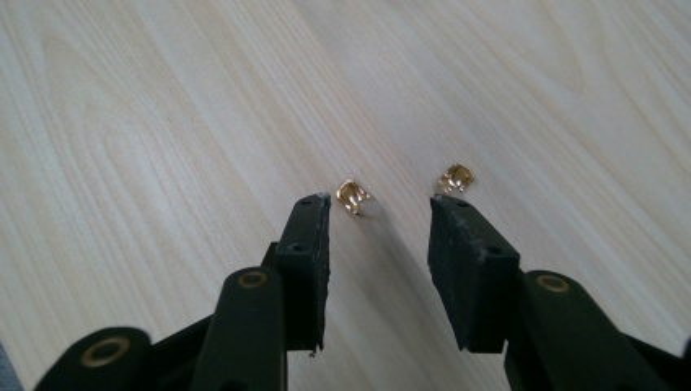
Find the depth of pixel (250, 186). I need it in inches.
5.4
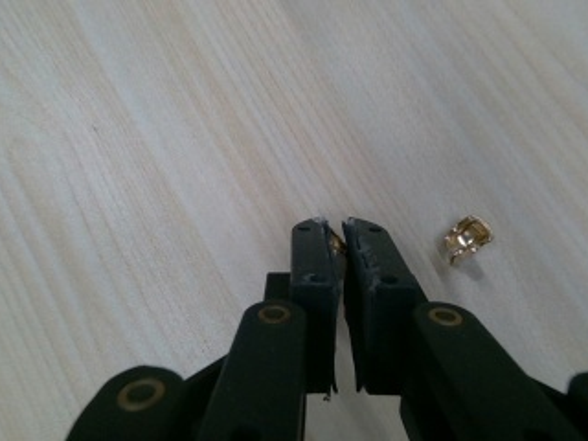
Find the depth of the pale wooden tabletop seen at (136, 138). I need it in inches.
4.8
